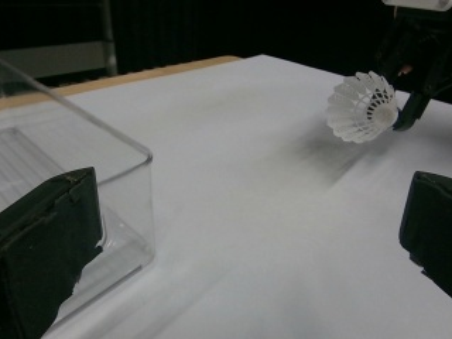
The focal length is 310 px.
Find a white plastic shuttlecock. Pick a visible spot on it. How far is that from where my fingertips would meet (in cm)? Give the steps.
Where the fingertips would meet: at (247, 190), depth ~ 11.4 cm
White plastic shuttlecock: at (362, 110), depth ~ 29.9 cm
Forward = object depth - fingertip depth = 29.9 - 11.4 = 18.5 cm
Right of the fingertips ~ 12.8 cm
Down from the fingertips ~ -6.5 cm
Straight-line distance = sqrt(forward**2 + right**2 + down**2) = sqrt(18.5**2 + 12.8**2 + (-6.5)**2) = 23.4 cm
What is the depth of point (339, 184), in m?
0.293
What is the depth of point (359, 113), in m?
0.300
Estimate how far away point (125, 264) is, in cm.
18.0
